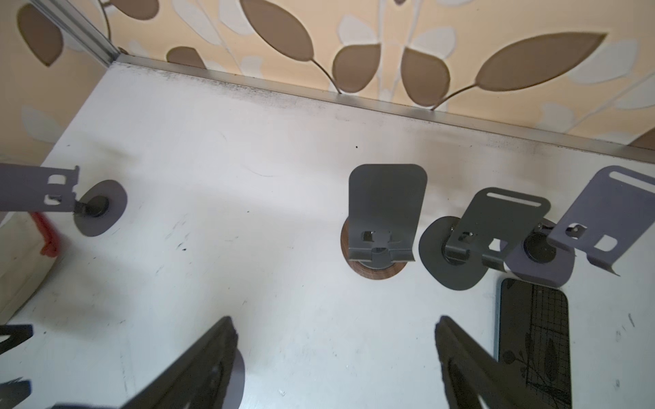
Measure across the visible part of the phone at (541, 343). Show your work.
Real span ≈ 7.6 cm
Opposite edges: (497, 345), (569, 342)
Span in pixels = sqrt((569 - 497)^2 + (345 - 342)^2) = 72 px
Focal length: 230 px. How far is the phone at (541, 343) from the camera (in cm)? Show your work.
Distance from the camera = focal length * real span / span in pixels = 230 * 7.6 / 72 = 24.3 cm
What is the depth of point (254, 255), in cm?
31.6
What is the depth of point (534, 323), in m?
0.258
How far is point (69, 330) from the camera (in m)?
0.307
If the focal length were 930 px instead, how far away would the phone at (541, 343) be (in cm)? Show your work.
Distance from the camera = focal length * real span / span in pixels = 930 * 7.6 / 72 = 98.2 cm
